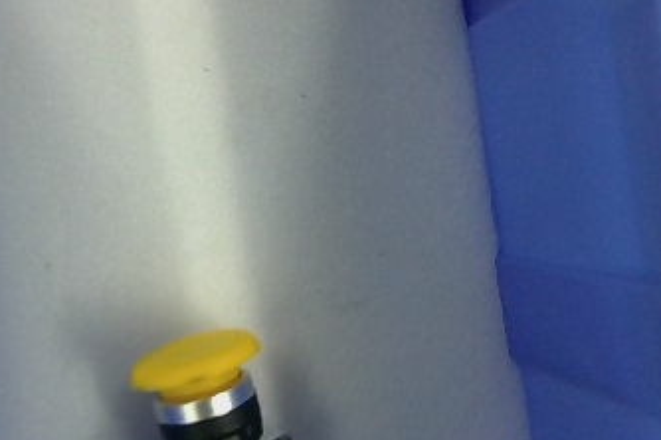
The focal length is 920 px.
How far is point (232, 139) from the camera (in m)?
0.29
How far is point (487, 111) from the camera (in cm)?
28.9
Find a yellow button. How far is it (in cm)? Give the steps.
Position in the image: (196, 365)
Edges: (139, 390), (258, 342)
Size in pixels = sqrt((258 - 139)**2 + (390 - 342)**2) = 128 px
Actual size ~ 3.8 cm
Depth = focal length * actual size / size in pixels = 920 * 3.8 / 128 = 27.3 cm
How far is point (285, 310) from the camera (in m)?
0.29
